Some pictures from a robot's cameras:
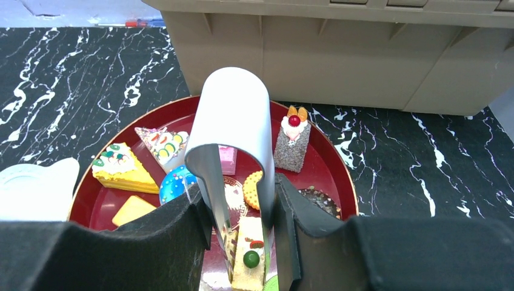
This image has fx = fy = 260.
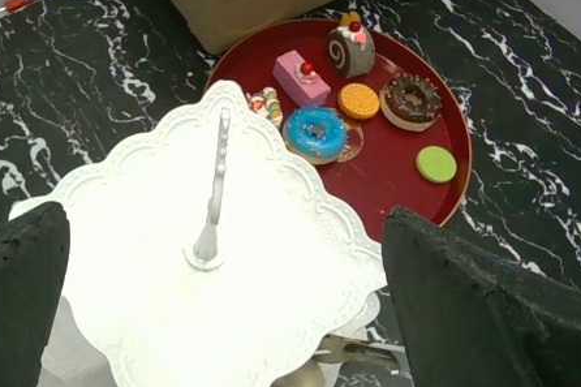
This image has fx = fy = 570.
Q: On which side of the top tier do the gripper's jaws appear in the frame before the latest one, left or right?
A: left
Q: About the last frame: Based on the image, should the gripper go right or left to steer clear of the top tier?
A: right
